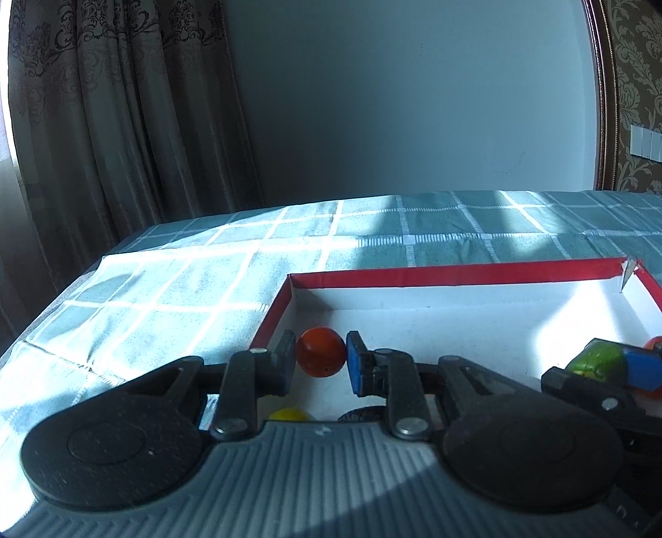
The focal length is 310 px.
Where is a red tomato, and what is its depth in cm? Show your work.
Position in the image: (320, 346)
Edges: (320, 326), (320, 377)
Span in pixels = 377 − 326 = 51 px
True span ≈ 2.3 cm
Depth = focal length × true span / span in pixels = 310 × 2.3 / 51 = 14.0 cm
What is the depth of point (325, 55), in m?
0.856
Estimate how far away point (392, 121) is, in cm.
89.4
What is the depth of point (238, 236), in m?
0.423
